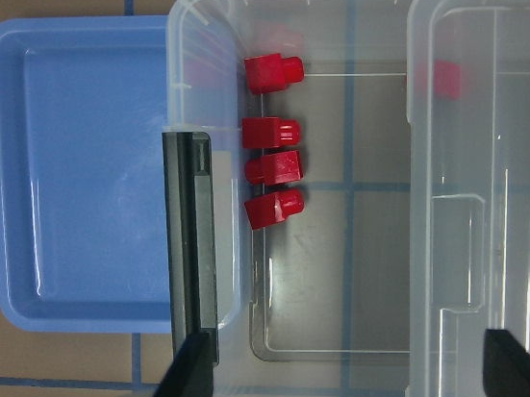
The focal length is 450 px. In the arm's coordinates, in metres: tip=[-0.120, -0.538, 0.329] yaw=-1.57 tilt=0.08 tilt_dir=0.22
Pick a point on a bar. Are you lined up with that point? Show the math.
Bar: pixel (271, 130)
Spot straight below the gripper: (329, 222)
Gap right in the image ≈ -0.057 m
Gap up in the image ≈ 0.098 m
Image right, in the arm's axes = (cos(yaw), sin(yaw)) = (cos(-1.57), sin(-1.57)) = (0.001, -1.000)
Image up, in the arm's axes = (-sin(yaw), cos(yaw)) = (1.000, 0.001)
Move = gap right × image right + gap up × image up = -0.057 × (0.001, -1.000) + 0.098 × (1.000, 0.001) = (0.098, 0.057) m
New position = tip + move = (-0.120, -0.538) + (0.098, 0.057) = (-0.022, -0.481) m
Distance to move = √(0.098² + 0.057²) = 0.113 m
Lined up (within 0.02 m)? 0.113 ≥ 0.02, so no
